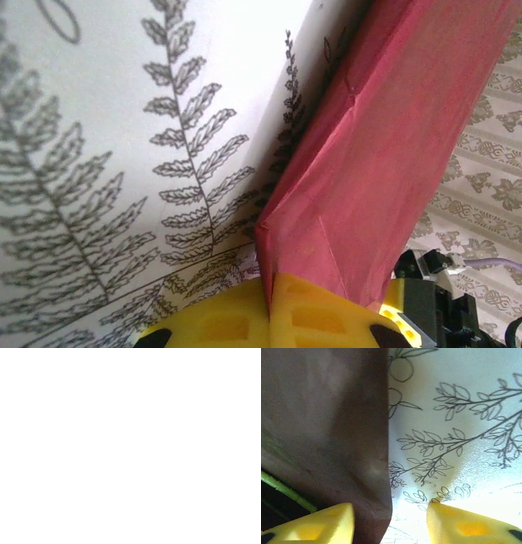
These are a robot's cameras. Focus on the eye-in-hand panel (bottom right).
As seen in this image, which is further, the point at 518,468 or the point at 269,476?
the point at 269,476

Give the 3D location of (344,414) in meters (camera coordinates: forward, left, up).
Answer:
(0.066, 0.017, 0.011)

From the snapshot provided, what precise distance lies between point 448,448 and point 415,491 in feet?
0.108

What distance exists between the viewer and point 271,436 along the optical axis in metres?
0.094

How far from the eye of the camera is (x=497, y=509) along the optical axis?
0.251 feet

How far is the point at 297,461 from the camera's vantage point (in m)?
0.102

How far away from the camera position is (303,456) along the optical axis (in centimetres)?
9.7

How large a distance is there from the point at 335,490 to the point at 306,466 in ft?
0.071

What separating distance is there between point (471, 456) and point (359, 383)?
4.2 cm

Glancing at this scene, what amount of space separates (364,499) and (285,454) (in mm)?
50

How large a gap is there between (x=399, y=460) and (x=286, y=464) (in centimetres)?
7.4

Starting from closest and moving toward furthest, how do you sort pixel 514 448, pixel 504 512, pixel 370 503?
pixel 514 448 → pixel 504 512 → pixel 370 503

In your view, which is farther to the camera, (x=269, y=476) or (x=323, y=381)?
(x=269, y=476)

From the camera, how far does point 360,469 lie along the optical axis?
8.5cm

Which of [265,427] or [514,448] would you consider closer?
[514,448]

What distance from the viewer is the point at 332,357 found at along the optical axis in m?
0.052

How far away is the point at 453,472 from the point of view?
0.069m

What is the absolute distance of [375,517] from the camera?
4.43 inches

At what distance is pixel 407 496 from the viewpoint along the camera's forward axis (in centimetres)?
9.3

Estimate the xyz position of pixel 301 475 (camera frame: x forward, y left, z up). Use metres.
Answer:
(0.111, 0.054, -0.017)

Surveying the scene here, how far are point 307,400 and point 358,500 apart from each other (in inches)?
2.46

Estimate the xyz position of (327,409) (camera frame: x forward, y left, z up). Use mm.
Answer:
(67, 24, 13)

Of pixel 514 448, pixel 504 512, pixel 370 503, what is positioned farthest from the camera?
pixel 370 503
